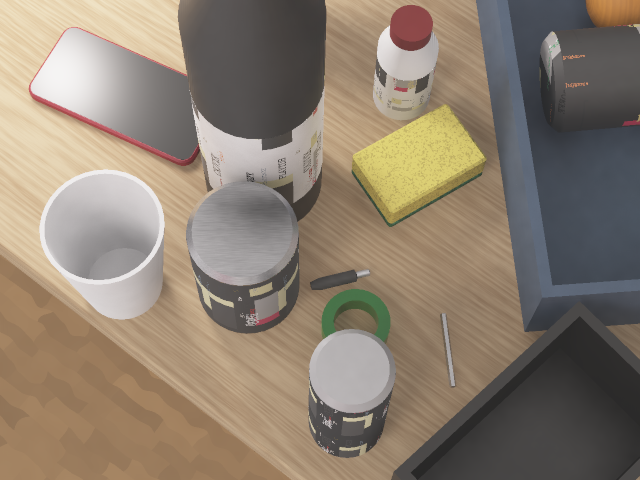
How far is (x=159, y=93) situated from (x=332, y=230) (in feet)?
0.569

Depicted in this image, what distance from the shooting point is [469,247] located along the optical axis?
0.952 meters

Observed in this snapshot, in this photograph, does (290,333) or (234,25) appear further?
(290,333)

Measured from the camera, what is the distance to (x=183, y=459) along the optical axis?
1643mm

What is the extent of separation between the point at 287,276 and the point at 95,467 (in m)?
0.871

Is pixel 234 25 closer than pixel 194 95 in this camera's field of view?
Yes

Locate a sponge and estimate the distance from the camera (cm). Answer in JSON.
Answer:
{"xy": [418, 165], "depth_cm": 94.4}

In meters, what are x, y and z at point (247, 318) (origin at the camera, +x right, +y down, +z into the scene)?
(-0.050, 0.055, 0.888)

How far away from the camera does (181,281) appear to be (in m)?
0.939

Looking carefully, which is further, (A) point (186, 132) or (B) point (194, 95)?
(A) point (186, 132)

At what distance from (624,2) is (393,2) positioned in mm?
183

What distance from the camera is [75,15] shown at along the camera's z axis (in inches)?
40.27

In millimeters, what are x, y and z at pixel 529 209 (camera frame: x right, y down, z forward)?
(145, -21, 882)

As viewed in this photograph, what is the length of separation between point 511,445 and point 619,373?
0.091 meters

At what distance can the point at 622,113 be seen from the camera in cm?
92.8

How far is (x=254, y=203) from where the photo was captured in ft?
2.766

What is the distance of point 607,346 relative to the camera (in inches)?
33.49

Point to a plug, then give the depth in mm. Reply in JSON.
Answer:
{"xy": [338, 279], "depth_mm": 931}

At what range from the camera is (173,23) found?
1.021 metres
